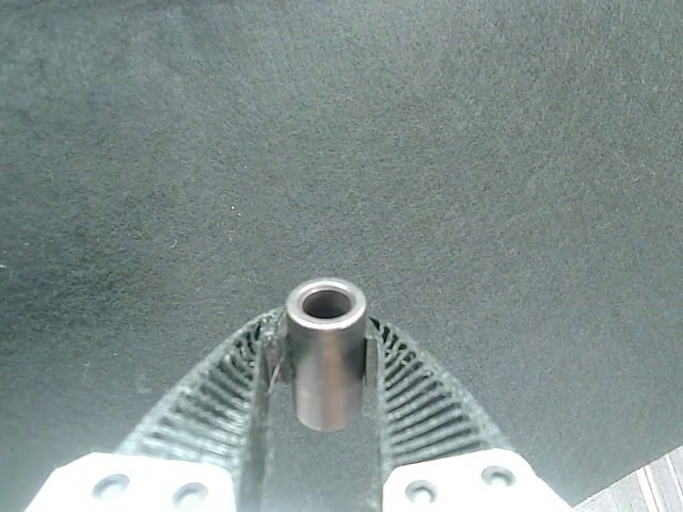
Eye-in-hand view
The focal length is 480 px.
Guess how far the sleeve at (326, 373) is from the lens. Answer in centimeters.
The camera is 11.9 centimeters from the sleeve at (326, 373).
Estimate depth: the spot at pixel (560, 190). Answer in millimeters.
Approximately 283 millimeters.
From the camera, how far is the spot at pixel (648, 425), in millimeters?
Roughly 275 millimeters.
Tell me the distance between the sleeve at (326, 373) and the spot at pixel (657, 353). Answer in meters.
Best guess: 0.255 meters.
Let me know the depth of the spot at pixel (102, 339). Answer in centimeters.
20.0 centimeters from the camera.
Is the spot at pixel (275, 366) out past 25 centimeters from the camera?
Nope.
